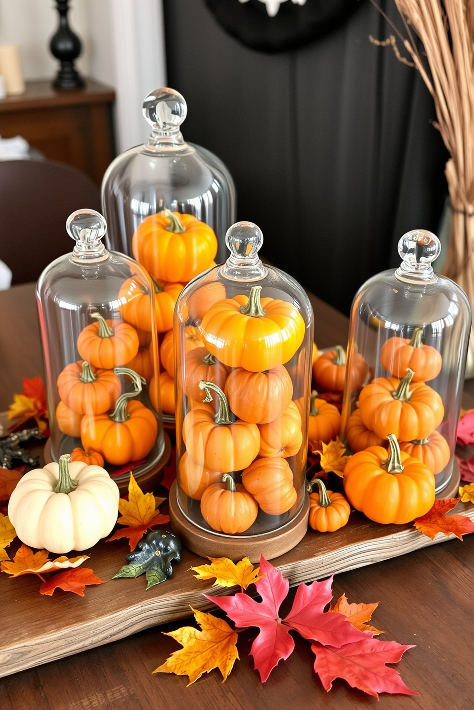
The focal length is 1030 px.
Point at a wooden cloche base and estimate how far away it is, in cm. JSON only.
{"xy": [237, 543], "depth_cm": 94.0}
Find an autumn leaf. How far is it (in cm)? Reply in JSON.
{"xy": [362, 666], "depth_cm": 86.4}
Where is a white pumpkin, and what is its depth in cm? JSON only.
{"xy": [65, 506], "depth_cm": 92.2}
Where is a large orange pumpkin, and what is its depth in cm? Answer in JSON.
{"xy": [253, 331], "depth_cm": 89.1}
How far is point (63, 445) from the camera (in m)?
1.07
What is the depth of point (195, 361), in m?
0.95
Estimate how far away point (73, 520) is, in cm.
92.8
